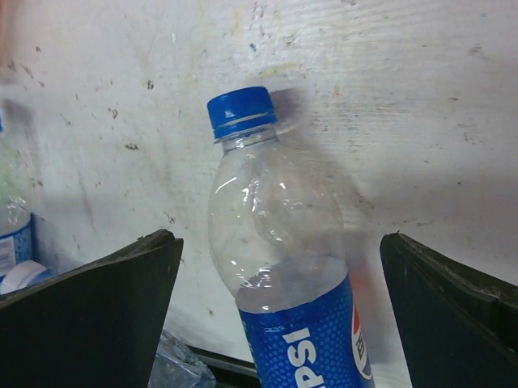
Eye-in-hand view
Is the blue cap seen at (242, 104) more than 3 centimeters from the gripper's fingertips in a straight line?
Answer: Yes
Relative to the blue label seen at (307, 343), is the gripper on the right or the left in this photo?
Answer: left
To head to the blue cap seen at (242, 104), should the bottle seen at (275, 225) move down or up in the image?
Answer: up
